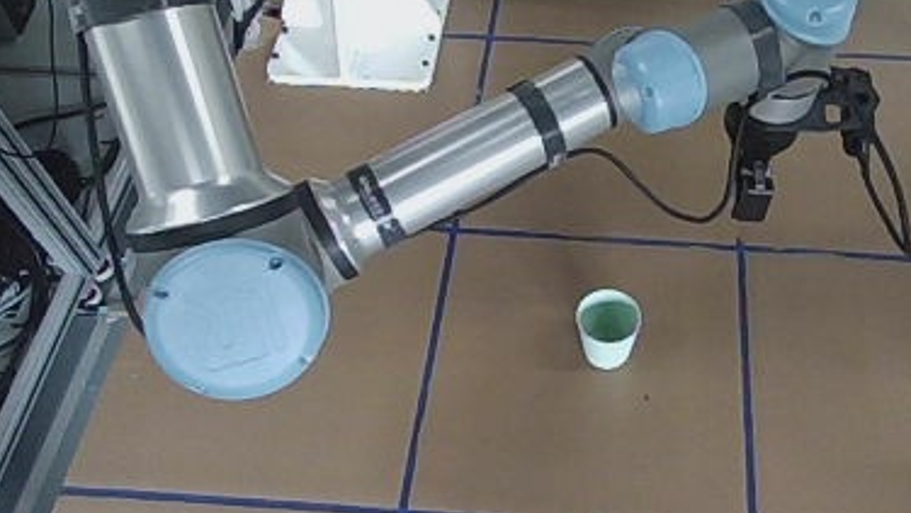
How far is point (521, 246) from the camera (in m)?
1.239
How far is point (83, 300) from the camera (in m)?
2.083
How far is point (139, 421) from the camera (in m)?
1.088
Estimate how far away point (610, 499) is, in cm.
103.2
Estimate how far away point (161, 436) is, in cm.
107.7
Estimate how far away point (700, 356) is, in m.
1.141
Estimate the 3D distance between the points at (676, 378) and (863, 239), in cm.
35.0
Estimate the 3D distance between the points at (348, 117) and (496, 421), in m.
0.566
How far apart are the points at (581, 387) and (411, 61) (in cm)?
63.1
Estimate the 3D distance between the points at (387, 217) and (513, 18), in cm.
82.2
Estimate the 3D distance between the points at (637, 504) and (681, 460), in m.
0.075
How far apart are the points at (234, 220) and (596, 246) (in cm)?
69.0
